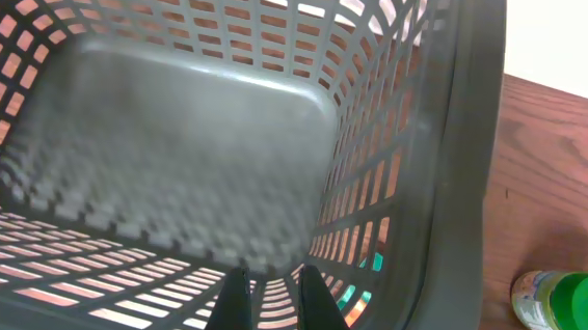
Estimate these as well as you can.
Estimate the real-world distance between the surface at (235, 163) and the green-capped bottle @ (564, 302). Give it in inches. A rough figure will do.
Roughly 13 inches.
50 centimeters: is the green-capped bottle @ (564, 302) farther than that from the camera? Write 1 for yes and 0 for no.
0
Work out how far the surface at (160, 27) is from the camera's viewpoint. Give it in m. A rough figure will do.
It's roughly 0.37 meters from the lens.
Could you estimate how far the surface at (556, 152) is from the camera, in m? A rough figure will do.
It's about 0.43 meters away.
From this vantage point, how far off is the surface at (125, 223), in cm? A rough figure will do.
Roughly 35 centimeters.
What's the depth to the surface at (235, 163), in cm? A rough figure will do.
The depth is 37 centimeters.
